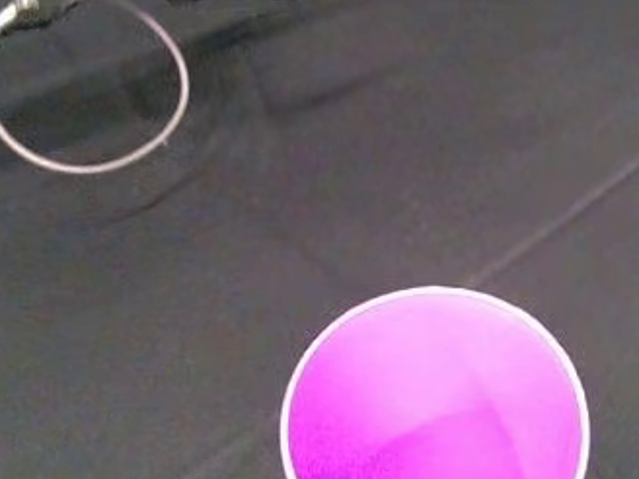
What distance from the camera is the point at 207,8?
1.696 ft

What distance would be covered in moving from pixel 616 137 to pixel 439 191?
0.301 feet

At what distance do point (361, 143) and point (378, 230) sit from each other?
67 mm

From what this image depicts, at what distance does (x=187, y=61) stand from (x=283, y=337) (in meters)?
0.234

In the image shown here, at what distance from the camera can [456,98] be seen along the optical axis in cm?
39.7

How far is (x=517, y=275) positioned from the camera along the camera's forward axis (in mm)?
298

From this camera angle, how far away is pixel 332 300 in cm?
30.4

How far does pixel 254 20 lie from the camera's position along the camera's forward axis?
496mm

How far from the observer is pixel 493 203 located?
332mm

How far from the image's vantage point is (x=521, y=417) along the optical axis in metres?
0.173

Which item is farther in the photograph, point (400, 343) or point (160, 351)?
point (160, 351)

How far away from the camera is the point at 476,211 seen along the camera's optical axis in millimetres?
331

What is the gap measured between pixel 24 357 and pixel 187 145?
14.1 cm

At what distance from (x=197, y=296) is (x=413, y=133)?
138mm

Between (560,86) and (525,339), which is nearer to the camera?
(525,339)

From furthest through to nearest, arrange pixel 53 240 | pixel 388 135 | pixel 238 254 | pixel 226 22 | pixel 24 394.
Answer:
1. pixel 226 22
2. pixel 388 135
3. pixel 53 240
4. pixel 238 254
5. pixel 24 394

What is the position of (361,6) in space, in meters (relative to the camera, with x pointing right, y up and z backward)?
(0.027, 0.149, -0.491)

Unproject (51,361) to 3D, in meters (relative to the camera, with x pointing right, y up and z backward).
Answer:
(-0.102, -0.047, -0.303)

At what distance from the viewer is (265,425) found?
0.870 ft

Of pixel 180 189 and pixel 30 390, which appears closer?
pixel 30 390

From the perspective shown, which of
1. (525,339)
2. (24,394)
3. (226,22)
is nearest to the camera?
(525,339)

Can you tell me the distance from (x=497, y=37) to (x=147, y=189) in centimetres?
21.6

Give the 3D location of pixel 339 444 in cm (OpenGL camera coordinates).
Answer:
(0.5, -4.7, -17.7)
